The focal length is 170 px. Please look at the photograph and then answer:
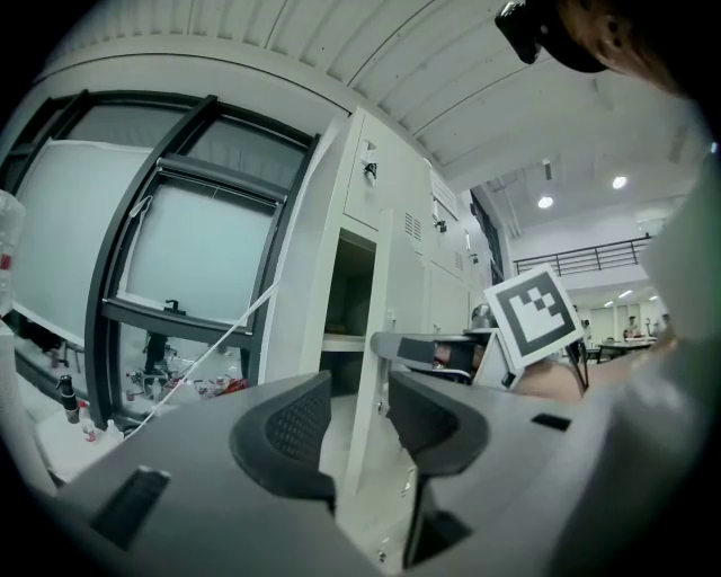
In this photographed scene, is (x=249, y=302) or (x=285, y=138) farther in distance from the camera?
(x=285, y=138)

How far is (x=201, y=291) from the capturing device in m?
0.69

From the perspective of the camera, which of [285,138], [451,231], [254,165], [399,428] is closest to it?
[399,428]

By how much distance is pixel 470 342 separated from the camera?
123 millimetres

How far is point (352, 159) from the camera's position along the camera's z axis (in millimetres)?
341

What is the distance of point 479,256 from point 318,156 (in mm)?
1034

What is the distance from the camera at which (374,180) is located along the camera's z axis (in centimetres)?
37.1

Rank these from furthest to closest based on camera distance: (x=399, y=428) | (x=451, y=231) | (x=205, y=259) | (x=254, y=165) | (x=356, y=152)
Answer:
(x=254, y=165) → (x=205, y=259) → (x=451, y=231) → (x=356, y=152) → (x=399, y=428)

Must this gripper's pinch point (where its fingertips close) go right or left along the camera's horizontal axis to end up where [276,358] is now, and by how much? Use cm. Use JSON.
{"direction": "left", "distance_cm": 21.1}

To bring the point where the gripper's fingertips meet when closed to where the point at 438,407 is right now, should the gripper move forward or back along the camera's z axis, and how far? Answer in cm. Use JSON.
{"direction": "back", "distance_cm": 4.4}

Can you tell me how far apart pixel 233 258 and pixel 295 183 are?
0.62 metres

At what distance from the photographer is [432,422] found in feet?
0.22

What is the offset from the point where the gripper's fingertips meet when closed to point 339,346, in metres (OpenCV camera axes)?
(-0.048, 0.068, 0.227)

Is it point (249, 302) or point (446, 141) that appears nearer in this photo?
point (249, 302)

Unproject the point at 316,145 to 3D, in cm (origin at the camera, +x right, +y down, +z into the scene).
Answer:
(-33.3, -109.4, 107.0)

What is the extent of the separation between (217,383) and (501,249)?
277.32 inches

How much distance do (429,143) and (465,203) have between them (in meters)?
1.22

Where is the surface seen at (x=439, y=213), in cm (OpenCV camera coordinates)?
(28.8, -26.5, 54.9)

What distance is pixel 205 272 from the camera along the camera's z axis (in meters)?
0.71

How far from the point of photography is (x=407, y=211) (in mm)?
431

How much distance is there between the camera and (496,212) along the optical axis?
409.6 cm

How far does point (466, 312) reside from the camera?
0.59 metres

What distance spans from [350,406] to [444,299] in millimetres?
435

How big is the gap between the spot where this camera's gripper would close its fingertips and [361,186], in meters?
0.36

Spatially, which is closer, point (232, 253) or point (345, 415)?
point (345, 415)

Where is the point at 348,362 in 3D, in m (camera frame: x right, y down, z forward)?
(-0.041, 0.294, 0.633)
